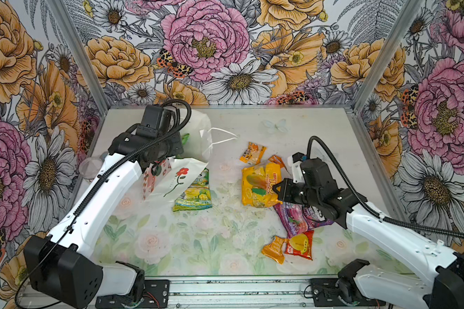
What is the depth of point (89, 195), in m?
0.447
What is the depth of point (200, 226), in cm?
87.9
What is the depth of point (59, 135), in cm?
91.9
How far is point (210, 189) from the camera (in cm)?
96.1
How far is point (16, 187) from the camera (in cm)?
72.2
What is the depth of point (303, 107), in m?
1.269
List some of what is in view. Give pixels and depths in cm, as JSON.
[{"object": "right metal corner post", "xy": [389, 40], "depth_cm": 100.5}, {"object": "red orange snack packet", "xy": [301, 244], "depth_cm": 83.0}]
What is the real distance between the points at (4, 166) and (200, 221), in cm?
57.4
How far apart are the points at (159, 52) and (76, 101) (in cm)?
37.4
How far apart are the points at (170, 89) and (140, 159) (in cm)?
72.1
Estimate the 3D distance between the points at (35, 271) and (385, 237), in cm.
61.3
